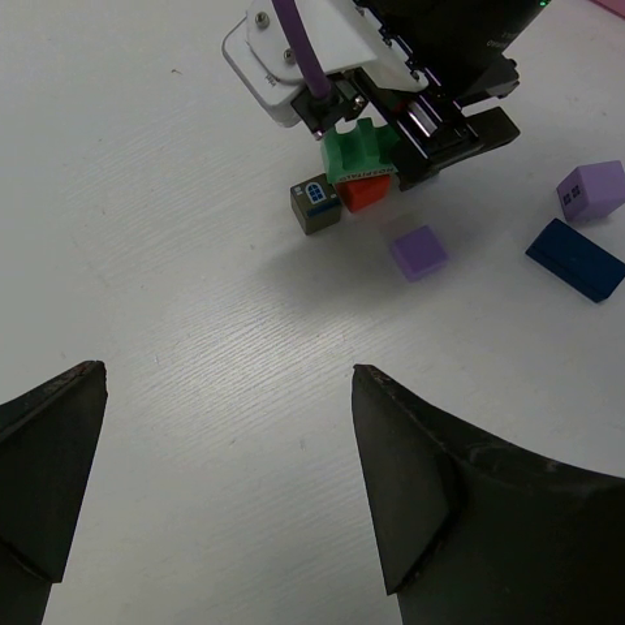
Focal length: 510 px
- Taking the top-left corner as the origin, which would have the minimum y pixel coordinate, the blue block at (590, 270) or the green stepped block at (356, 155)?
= the green stepped block
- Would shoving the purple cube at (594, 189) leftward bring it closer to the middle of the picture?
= yes
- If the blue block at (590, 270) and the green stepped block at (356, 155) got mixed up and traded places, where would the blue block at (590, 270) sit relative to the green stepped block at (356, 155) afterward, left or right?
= left
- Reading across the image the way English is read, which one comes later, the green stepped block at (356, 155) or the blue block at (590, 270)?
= the blue block
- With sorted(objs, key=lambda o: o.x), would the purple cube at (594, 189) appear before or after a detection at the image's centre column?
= after
